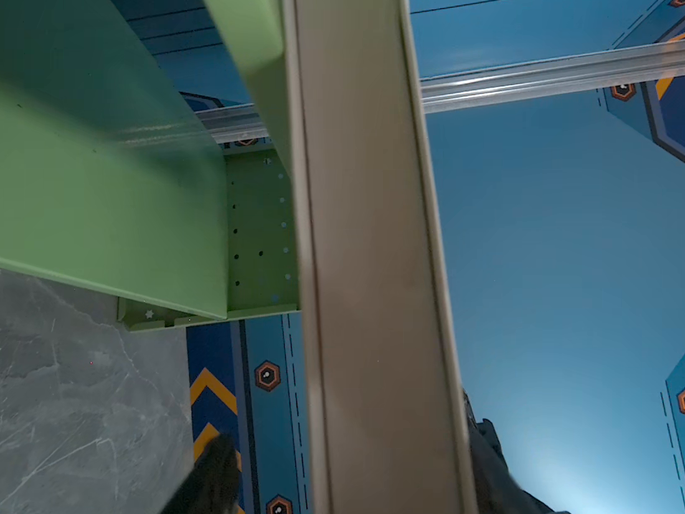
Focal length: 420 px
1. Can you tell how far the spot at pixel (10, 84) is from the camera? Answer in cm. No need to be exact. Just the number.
20
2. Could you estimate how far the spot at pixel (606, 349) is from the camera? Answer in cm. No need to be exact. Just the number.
69
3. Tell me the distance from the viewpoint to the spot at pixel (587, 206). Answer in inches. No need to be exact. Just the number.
28
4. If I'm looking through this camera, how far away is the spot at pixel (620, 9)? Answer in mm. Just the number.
559
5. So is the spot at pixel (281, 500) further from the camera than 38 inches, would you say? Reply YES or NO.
NO
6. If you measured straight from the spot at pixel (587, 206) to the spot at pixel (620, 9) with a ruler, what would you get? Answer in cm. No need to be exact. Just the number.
29
